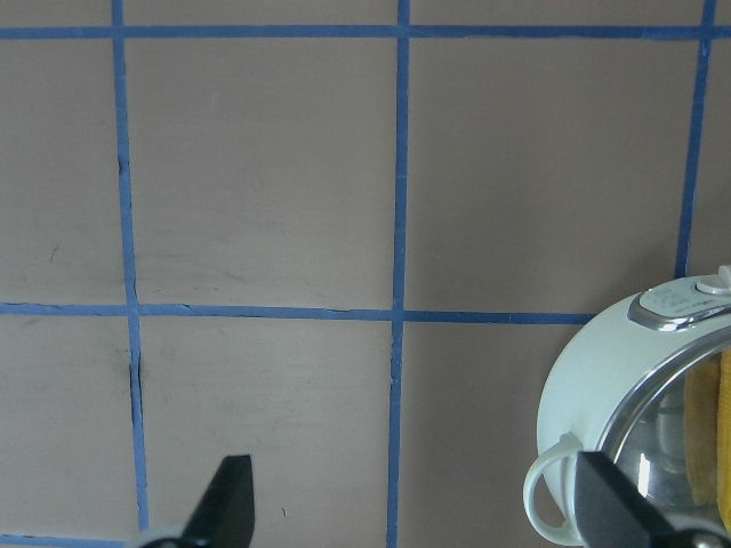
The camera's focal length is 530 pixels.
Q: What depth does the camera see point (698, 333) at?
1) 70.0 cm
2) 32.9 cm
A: 2
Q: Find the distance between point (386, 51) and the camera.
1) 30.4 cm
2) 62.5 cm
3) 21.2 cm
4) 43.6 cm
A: 4
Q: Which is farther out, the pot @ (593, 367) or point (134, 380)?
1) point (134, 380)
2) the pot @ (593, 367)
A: 1
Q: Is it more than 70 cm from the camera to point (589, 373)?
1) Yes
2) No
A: 2
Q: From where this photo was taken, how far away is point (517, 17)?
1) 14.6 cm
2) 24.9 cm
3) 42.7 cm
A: 3
